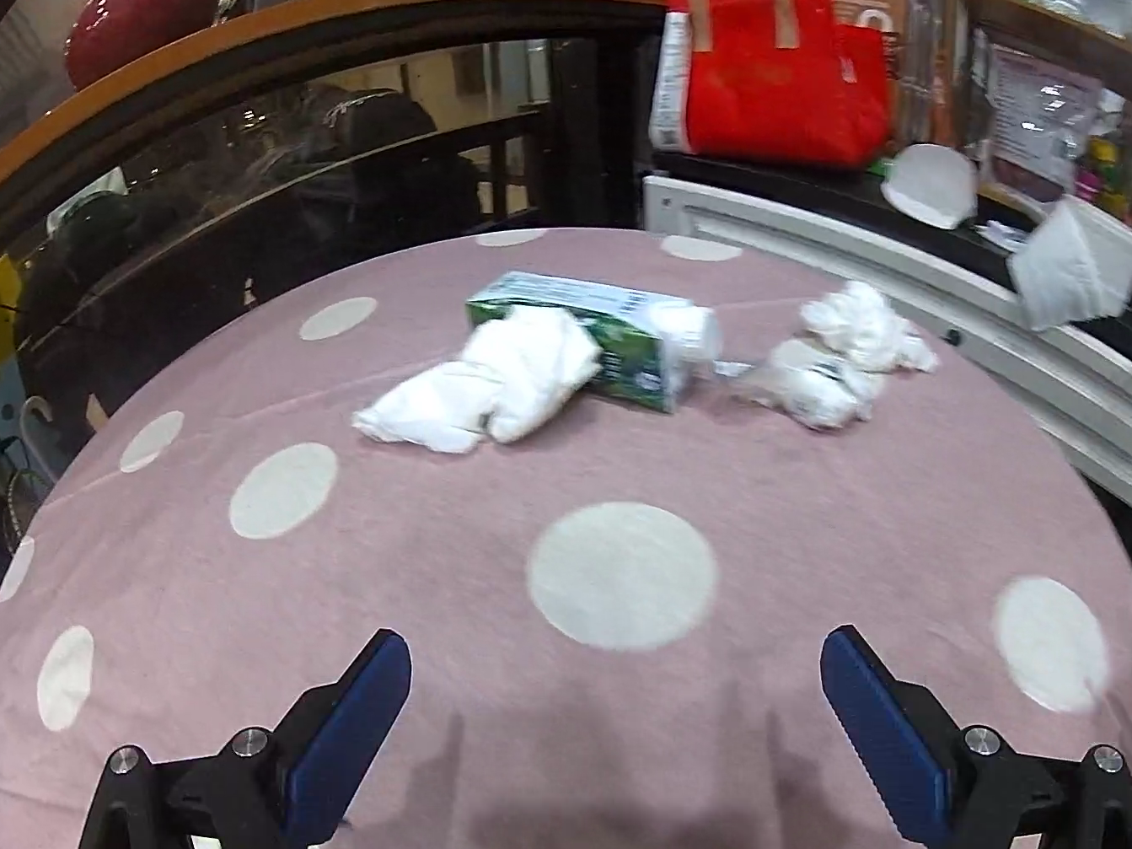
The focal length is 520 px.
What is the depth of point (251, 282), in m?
0.772
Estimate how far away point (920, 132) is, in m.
0.564
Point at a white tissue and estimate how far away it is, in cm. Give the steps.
Location: (520, 366)
Edge pixels: (414, 443), (580, 326)
Size in the image = sqrt((580 - 414)**2 + (443 - 326)**2) = 203 px
Real size ~ 9.8 cm
Depth = focal length * real size / size in the image = 520 * 9.8 / 203 = 25.1 cm
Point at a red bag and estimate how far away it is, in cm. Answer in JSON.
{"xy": [782, 81], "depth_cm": 43.5}
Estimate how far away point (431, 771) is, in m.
0.142
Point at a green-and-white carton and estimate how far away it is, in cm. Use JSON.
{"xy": [641, 370], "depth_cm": 24.2}
